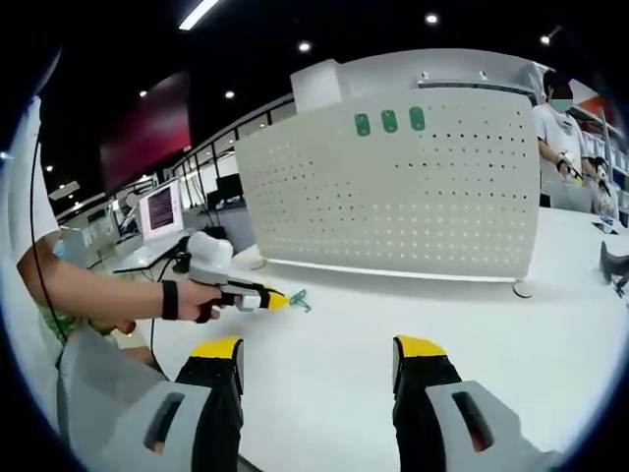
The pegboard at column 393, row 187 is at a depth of 360 millimetres.
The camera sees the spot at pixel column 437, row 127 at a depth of 272 millimetres.
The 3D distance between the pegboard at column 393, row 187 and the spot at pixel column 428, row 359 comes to 339 millimetres.
